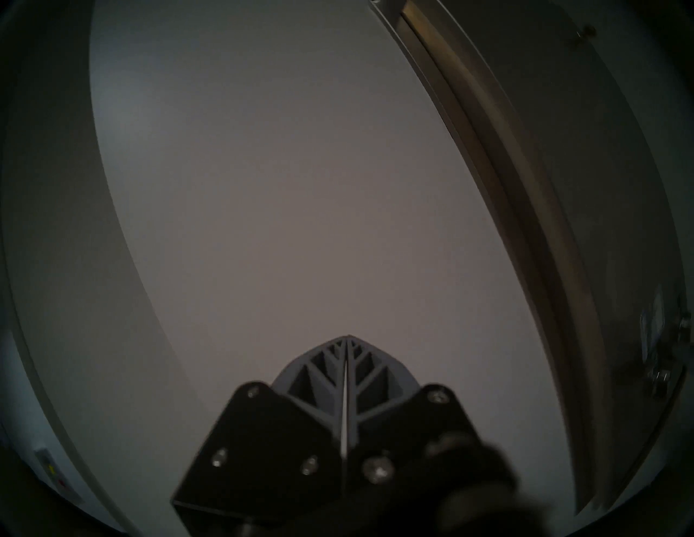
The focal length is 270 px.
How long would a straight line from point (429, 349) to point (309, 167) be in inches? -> 6.7
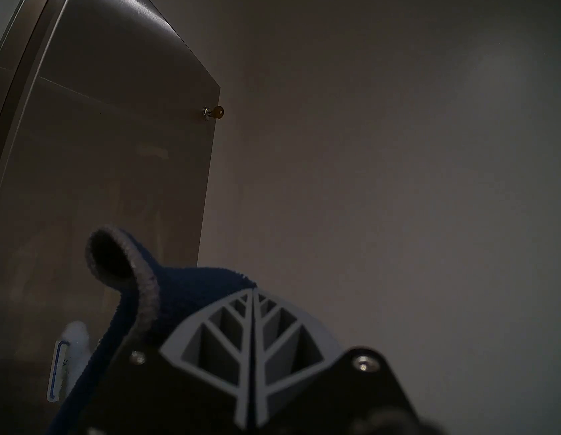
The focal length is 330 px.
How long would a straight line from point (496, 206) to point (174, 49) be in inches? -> 23.9
